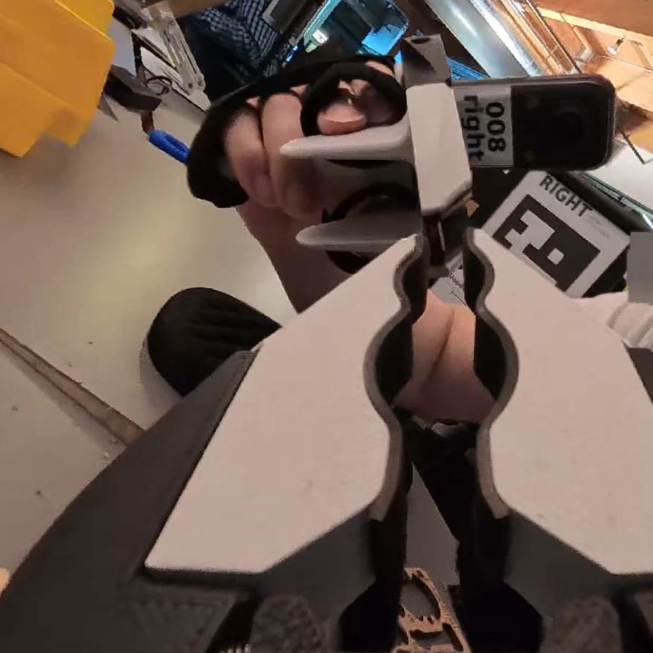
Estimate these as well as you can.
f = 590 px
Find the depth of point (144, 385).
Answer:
About 316 mm
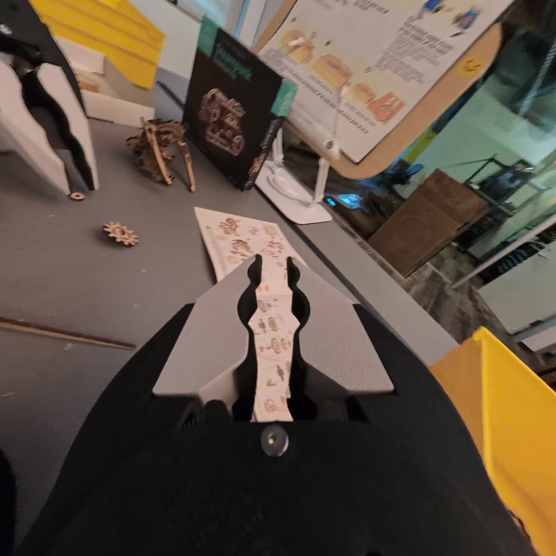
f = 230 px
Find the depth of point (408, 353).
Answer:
About 75 mm
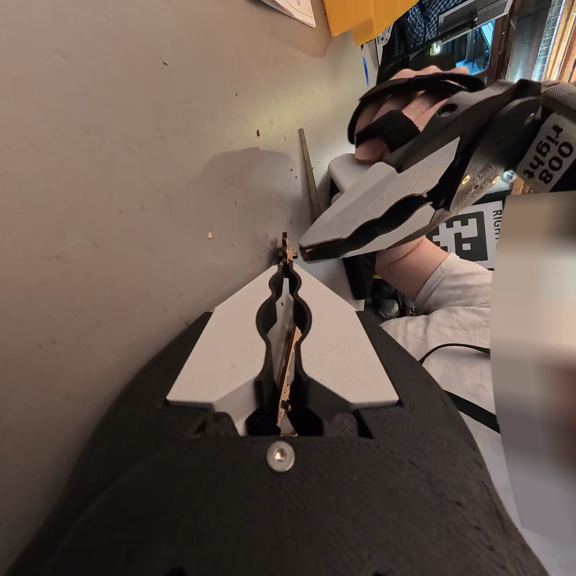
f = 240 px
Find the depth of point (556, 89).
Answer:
About 143 mm
